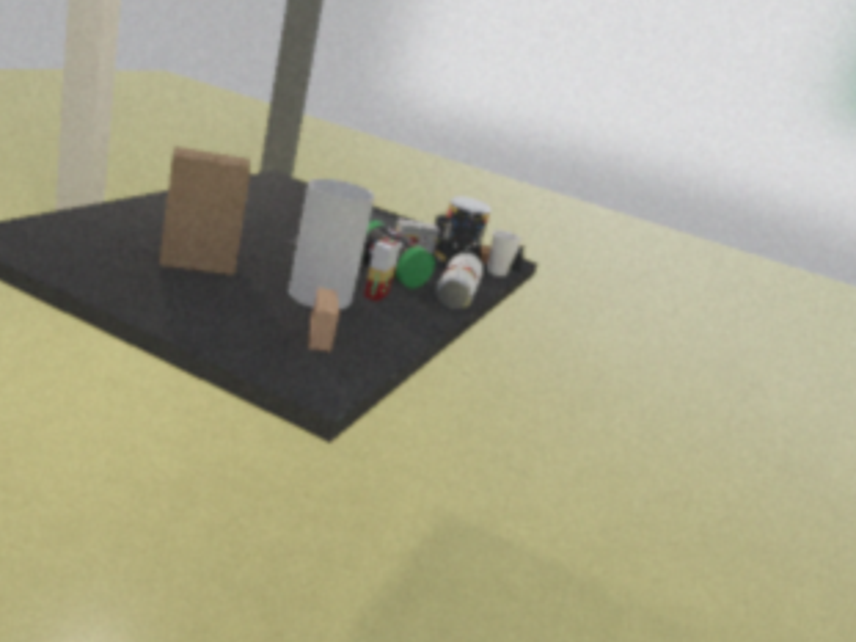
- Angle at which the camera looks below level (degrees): 23
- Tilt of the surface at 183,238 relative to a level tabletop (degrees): 90
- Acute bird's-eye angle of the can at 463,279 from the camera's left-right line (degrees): 79
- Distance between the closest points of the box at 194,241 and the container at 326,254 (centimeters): 8
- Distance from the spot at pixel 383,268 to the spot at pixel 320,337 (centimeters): 21
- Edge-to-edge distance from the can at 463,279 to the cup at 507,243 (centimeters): 9
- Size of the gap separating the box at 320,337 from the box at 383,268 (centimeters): 13
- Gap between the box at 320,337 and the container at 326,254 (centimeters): 6
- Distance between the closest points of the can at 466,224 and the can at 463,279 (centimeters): 7
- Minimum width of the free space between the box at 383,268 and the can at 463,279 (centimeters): 7
